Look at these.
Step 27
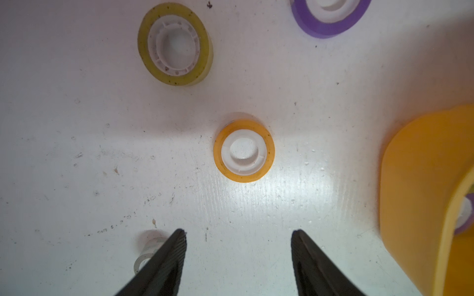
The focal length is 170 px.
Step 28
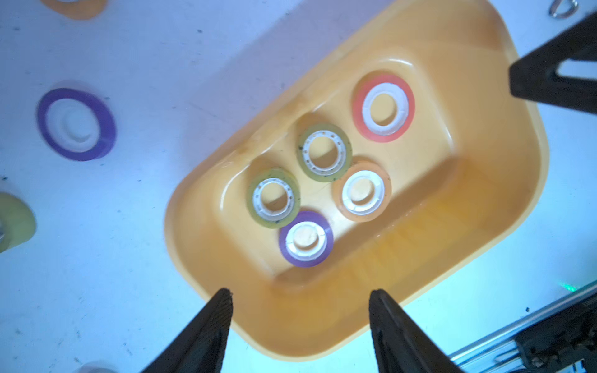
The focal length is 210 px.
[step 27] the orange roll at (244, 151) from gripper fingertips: 7.2 centimetres
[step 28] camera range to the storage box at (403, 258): 17.8 centimetres
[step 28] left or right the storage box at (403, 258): Right
